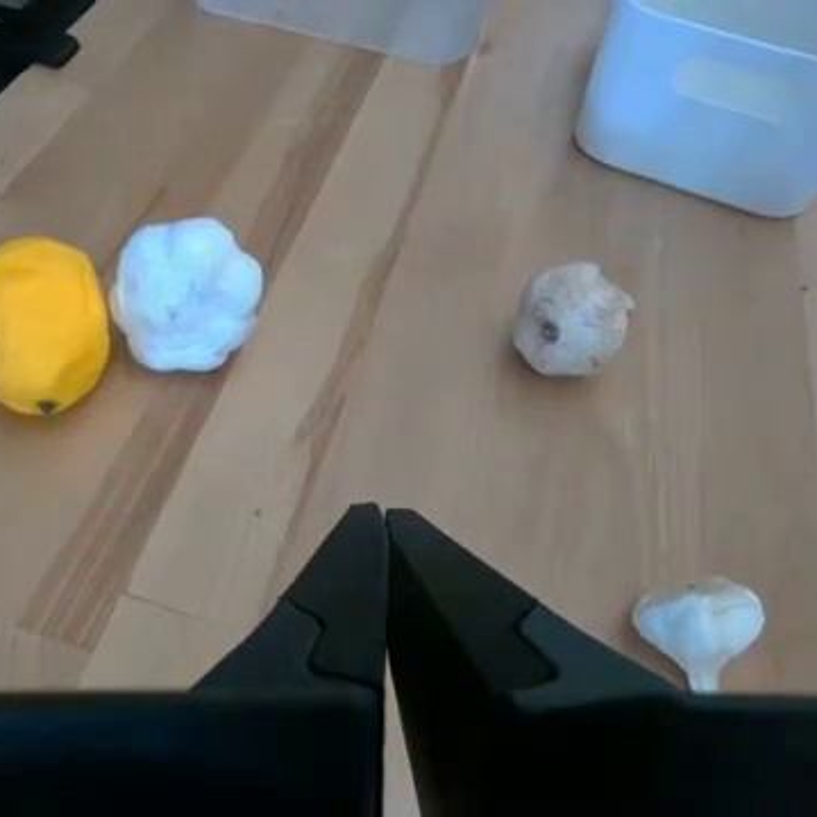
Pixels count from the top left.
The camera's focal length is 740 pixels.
<question>Ignoring left-right and up-down, how far ahead of the fingers along the gripper's axis is the yellow lemon in cm?</question>
<answer>around 15 centimetres</answer>
<question>How far sideways must you move the gripper to be aligned with the yellow lemon in cm?</question>
<answer>left by 10 centimetres</answer>
<question>Is the garlic bulb near (x=577, y=305) located on the left relative to the gripper in this image? Write 1 for yes and 0 for no.</question>
<answer>0</answer>
